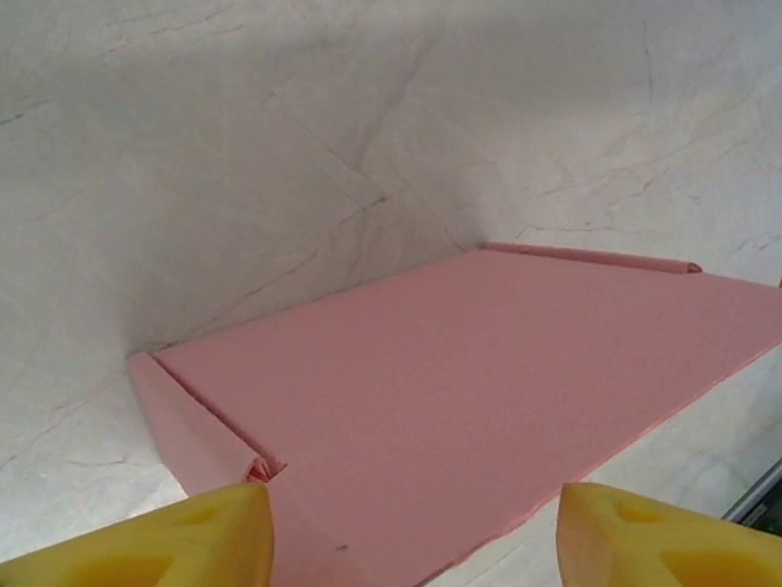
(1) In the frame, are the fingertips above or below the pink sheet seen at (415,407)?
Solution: below
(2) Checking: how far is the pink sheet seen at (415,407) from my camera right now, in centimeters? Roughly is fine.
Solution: 14 cm
